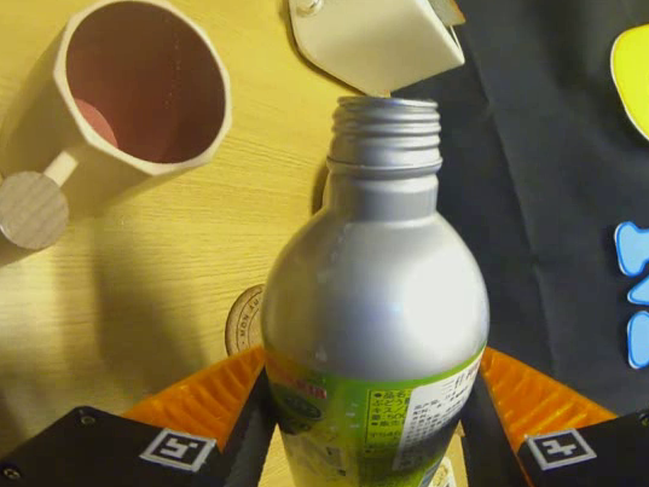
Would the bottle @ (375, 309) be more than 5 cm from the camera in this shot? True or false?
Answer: True
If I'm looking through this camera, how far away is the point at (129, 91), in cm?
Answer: 14.3 cm
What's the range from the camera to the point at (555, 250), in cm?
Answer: 57.0 cm
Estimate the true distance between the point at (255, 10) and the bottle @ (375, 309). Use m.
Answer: 0.377 m
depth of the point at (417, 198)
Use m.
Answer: 0.090 m
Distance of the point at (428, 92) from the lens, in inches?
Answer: 24.4 in
